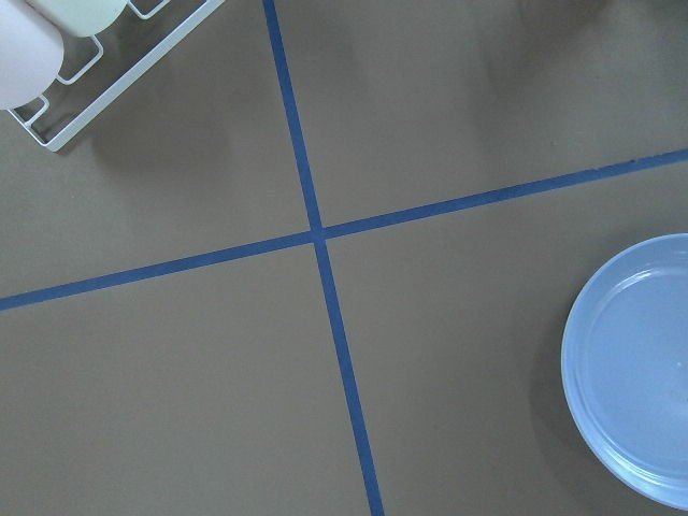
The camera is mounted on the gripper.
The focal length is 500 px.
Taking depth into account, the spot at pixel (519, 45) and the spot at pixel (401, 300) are 23.9 cm apart.
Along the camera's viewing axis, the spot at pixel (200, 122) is 42.1 cm out.
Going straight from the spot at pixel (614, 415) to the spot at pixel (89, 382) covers 40.7 cm.
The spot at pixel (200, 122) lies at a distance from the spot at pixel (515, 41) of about 27.5 cm.
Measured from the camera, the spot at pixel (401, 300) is 39.8 cm away.
